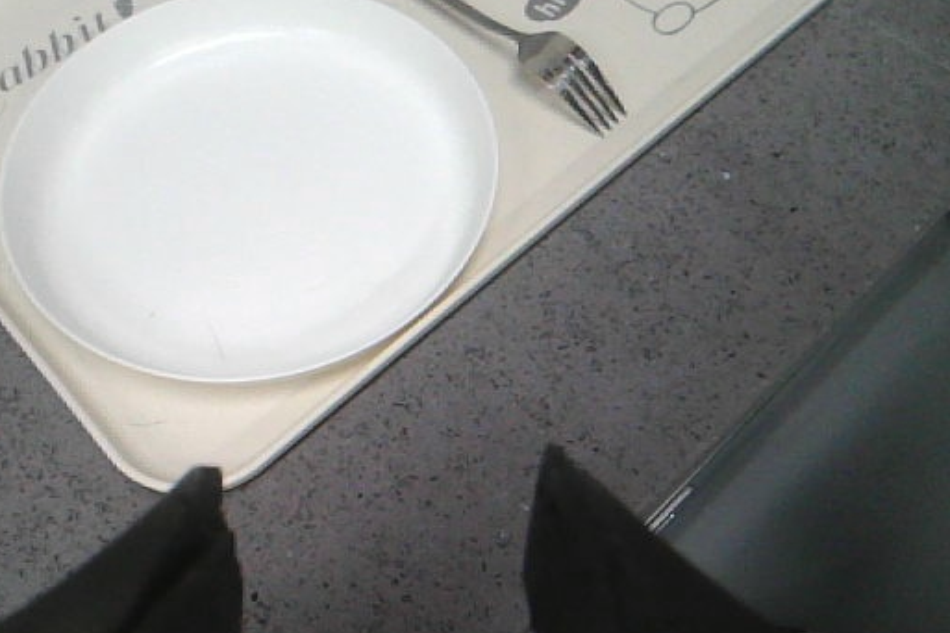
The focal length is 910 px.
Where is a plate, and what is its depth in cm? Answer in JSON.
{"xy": [247, 187], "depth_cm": 35.1}
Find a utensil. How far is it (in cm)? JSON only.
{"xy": [550, 58], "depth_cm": 35.7}
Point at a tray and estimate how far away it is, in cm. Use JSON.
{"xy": [675, 2], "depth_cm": 39.1}
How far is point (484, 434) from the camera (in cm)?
30.3
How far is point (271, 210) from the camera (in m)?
0.346
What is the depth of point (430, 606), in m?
0.277
